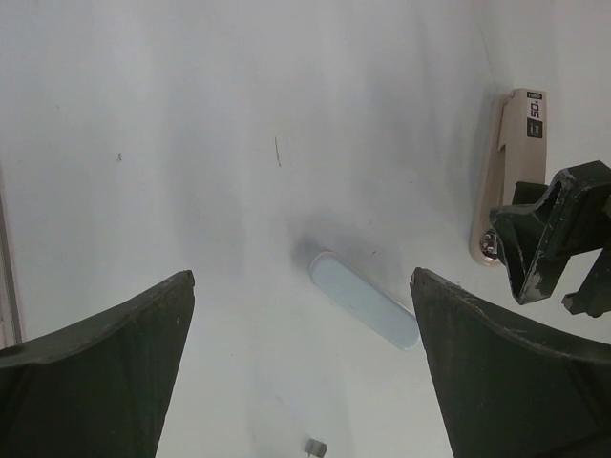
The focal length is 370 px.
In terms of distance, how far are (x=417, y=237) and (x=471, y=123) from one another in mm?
110

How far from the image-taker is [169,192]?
319mm

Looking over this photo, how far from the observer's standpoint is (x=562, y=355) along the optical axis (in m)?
0.07

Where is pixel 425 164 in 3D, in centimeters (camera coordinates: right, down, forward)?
(9.9, -5.5, 32.5)

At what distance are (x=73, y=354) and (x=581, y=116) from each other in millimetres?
401

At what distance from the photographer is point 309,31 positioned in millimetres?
318

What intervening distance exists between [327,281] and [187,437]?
7.85 inches

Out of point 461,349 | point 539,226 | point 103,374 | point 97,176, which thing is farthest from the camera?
point 97,176

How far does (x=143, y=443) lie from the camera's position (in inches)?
4.05

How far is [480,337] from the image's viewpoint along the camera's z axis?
9.4 centimetres

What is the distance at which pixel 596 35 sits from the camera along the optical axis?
1.059 feet

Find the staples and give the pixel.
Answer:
(316,445)

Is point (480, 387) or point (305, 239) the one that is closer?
point (480, 387)

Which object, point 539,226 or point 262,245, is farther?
point 262,245

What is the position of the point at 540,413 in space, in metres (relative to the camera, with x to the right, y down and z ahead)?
(0.045, 0.037, 0.071)

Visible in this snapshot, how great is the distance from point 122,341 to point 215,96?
26.8 centimetres

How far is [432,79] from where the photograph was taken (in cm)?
32.2

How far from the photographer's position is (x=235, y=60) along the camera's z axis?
0.32 meters
